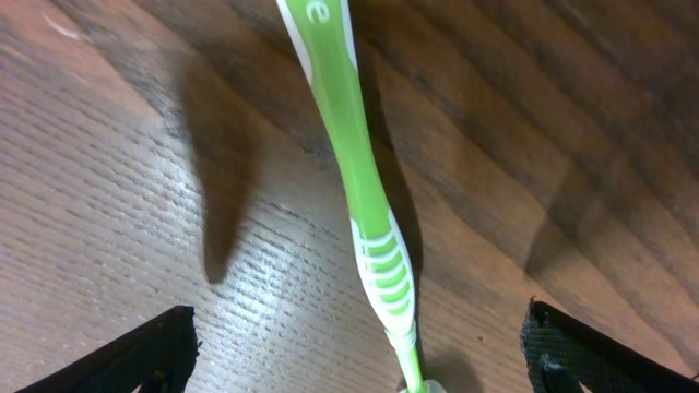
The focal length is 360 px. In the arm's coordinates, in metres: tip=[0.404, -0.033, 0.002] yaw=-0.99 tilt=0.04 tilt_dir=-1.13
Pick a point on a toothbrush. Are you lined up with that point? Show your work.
Toothbrush: at (317, 18)
Where the gripper would land: (346, 289)
Gap right in the picture ≈ -0.006 m
Gap up in the picture ≈ 0.072 m
Picture right, in the arm's axes = (cos(yaw), sin(yaw)) = (cos(-0.99), sin(-0.99)) = (0.549, -0.836)
Picture up, in the arm's axes = (-sin(yaw), cos(yaw)) = (0.836, 0.549)
Move = gap right × picture right + gap up × picture up = -0.006 × (0.549, -0.836) + 0.072 × (0.836, 0.549) = (0.057, 0.045) m
Goal = tip + move = (0.404, -0.033) + (0.057, 0.045) = (0.461, 0.012) m
Length of the move = √(0.057² + 0.045²) = 0.073 m
Lined up (within 0.02 m)? 0.073 ≥ 0.02, so no
